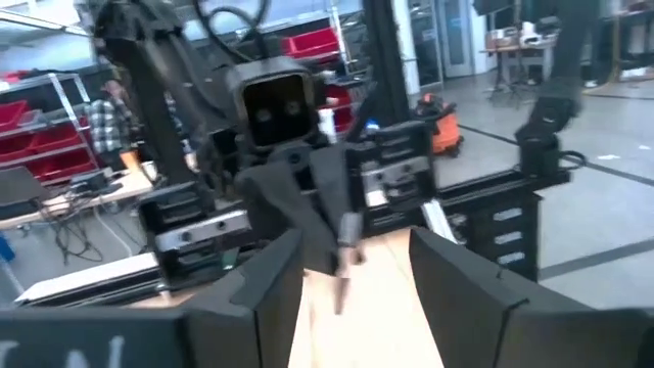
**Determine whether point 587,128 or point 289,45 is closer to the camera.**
Point 587,128.

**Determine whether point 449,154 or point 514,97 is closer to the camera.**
Point 449,154.

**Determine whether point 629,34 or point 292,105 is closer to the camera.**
Point 292,105.

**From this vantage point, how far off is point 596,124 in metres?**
3.07 meters.

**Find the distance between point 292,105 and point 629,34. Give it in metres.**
4.94 meters.

